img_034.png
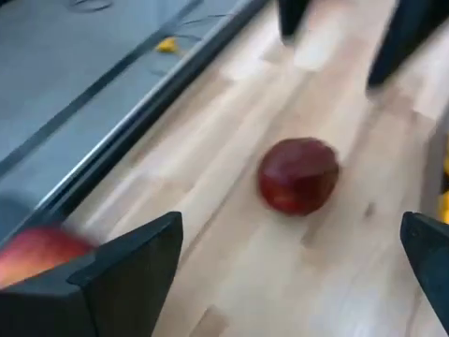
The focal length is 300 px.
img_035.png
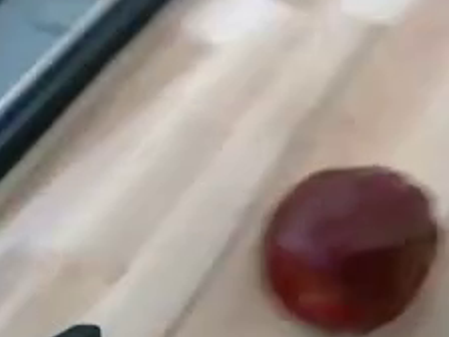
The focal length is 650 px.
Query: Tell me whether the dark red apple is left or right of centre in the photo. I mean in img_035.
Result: right
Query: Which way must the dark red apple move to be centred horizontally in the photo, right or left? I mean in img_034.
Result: left
